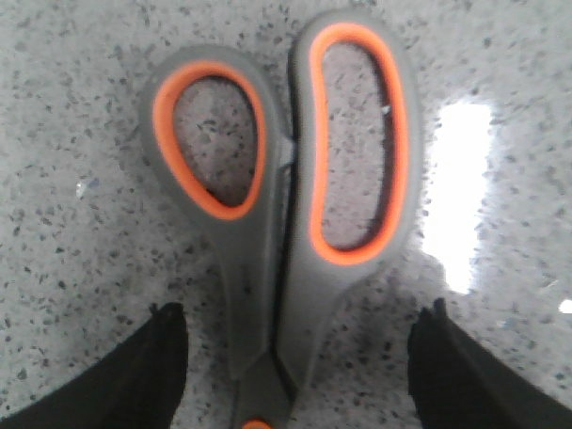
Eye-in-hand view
Query: How far in front of the end effector tip, along its axis, is the scissors, in inches? Digits only.
Result: 0.6
Query: Tell me the sideways distance I'd have to cover to line up with the scissors. I need it in inches. Digits only. Use signs: + is left.
Result: 0.2
Query: My hand camera: how far up or down to the scissors from my aim, in inches? Digits only. Count up as positive.
Result: 0.1
